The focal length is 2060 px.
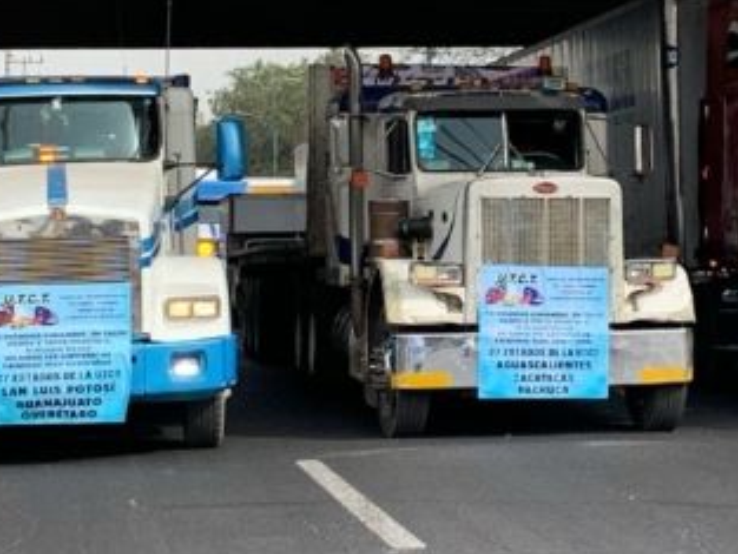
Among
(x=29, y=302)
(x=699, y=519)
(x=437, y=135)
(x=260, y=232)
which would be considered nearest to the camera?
(x=699, y=519)

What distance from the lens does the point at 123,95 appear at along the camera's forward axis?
16319 millimetres

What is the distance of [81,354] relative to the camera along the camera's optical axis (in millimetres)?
14820

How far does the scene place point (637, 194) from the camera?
1985 centimetres

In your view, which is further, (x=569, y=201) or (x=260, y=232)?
(x=260, y=232)

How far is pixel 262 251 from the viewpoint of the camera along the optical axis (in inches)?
1062

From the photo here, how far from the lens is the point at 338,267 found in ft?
65.4

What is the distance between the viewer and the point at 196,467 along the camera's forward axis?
14709 millimetres

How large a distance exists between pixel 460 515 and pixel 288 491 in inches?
68.7

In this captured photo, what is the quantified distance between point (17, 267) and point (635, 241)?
7.16m

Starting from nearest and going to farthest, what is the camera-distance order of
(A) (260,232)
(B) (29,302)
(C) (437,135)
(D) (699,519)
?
(D) (699,519)
(B) (29,302)
(C) (437,135)
(A) (260,232)

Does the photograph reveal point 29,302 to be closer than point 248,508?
No

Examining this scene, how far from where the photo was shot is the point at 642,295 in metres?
16.5

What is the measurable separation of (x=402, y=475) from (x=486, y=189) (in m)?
3.33

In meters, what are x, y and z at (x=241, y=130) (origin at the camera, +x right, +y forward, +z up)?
(-0.96, 15.87, 1.11)

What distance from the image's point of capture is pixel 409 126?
1782cm

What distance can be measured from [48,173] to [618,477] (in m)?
5.02

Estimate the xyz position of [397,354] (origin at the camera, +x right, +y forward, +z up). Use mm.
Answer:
(223, 16160, -604)

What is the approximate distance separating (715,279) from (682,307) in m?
3.67

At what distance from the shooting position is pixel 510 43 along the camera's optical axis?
143 feet

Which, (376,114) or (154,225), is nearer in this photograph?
(154,225)

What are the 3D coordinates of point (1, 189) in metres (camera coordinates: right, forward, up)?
(-2.69, 15.52, 0.65)

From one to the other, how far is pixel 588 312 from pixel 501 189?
3.93 ft
